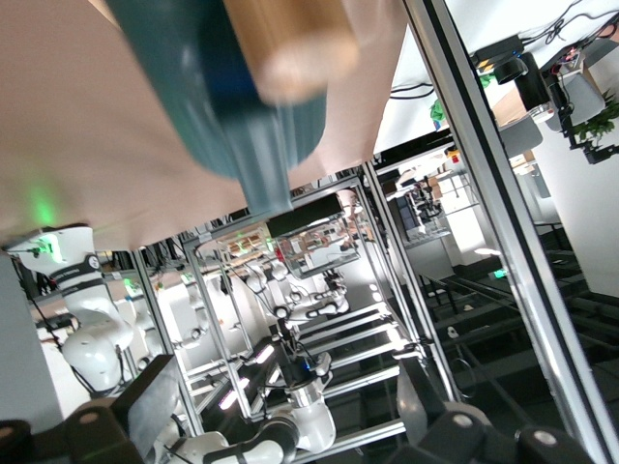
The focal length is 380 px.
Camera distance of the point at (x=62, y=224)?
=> Maybe 103.6 centimetres.
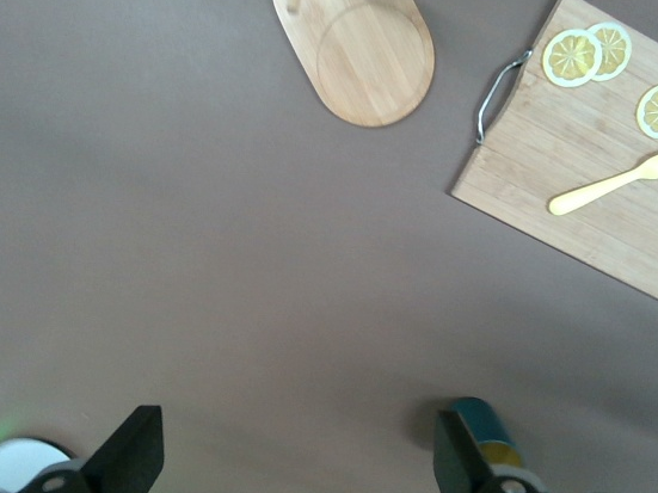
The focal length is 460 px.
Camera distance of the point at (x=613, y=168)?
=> Maybe 53.2 centimetres.
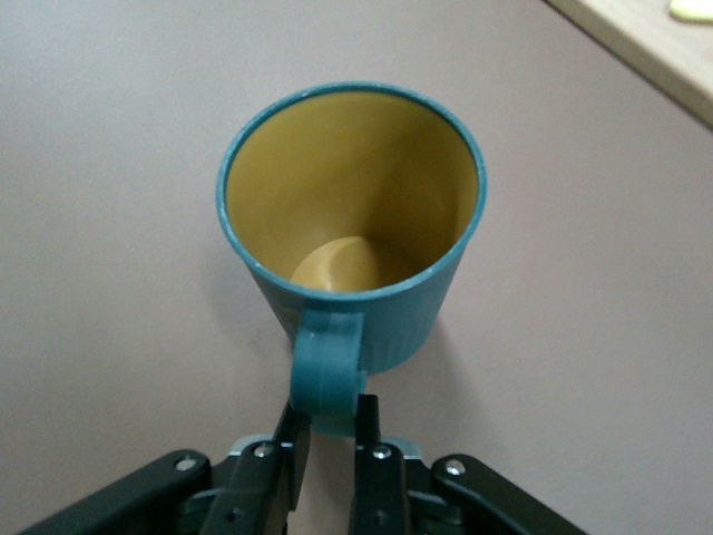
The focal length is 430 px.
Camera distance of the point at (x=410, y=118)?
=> Maybe 14.6 centimetres.
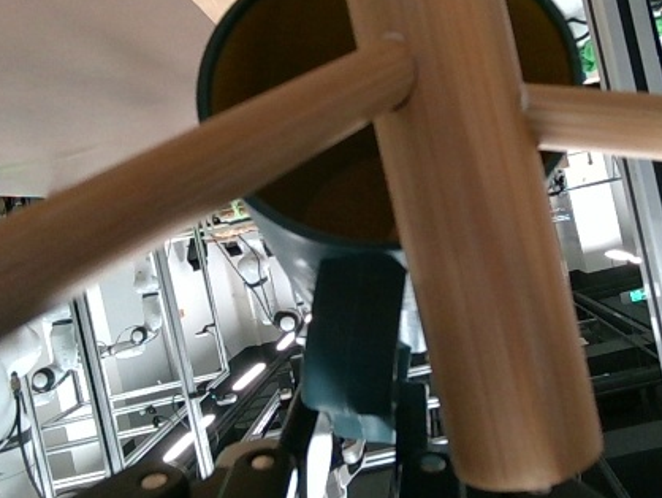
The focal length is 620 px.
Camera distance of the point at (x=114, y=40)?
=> Maybe 67.3 centimetres.
